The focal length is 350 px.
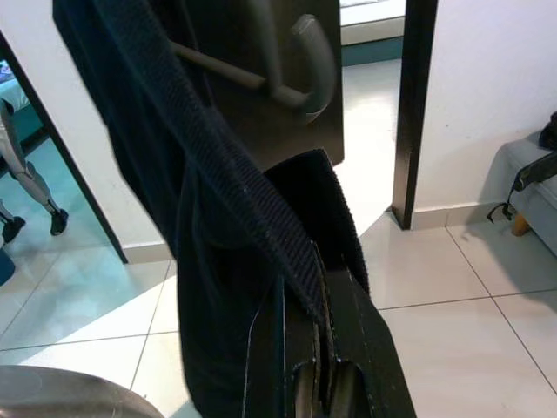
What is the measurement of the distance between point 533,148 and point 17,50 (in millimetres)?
1398

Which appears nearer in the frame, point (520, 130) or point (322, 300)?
point (322, 300)

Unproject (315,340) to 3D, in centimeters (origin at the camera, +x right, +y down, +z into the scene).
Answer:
(0.7, 2.6, 6.8)

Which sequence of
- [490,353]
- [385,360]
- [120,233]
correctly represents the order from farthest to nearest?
[120,233], [490,353], [385,360]

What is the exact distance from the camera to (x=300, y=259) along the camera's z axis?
3.01 inches

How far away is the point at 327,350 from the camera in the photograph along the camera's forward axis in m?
0.068

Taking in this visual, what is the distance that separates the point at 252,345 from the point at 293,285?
0.59 inches

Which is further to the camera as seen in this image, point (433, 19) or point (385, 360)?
point (433, 19)

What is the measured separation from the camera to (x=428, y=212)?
1154 millimetres

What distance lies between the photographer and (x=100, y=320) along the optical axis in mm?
1113

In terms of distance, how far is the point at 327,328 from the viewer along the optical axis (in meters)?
0.070

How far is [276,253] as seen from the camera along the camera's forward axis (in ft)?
0.247

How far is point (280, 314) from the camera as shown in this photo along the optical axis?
0.236ft

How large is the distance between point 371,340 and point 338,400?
1.3 centimetres

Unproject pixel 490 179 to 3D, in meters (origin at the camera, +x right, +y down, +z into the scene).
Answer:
(0.659, -0.077, 1.101)

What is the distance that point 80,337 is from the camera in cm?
107.0

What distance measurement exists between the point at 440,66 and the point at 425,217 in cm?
46.6

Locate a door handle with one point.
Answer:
(323,68)
